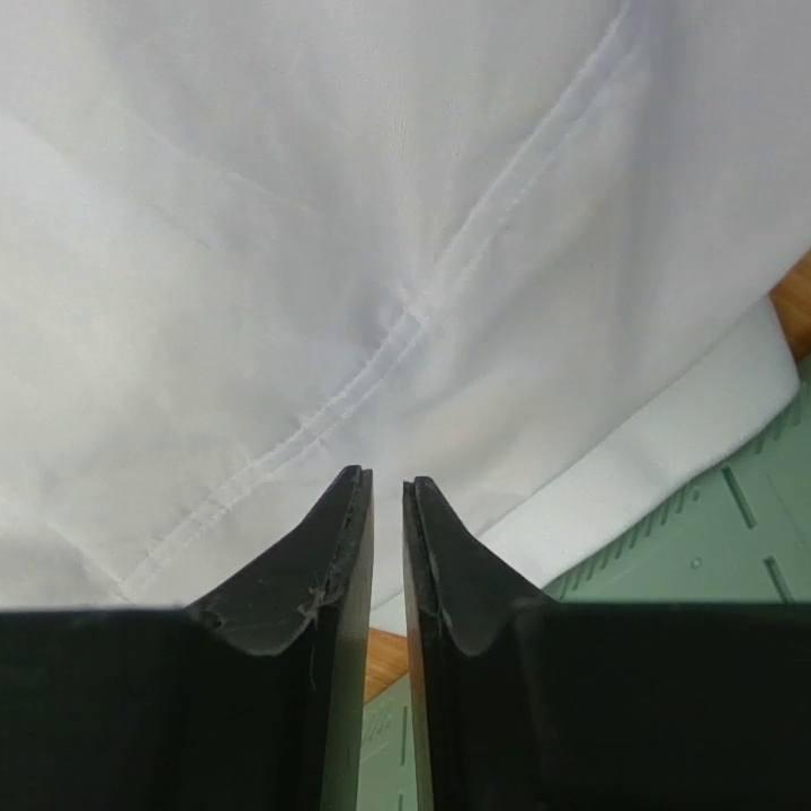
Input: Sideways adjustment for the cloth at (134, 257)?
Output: 2.8 inches left
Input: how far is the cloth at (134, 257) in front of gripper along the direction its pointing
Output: 3.1 inches
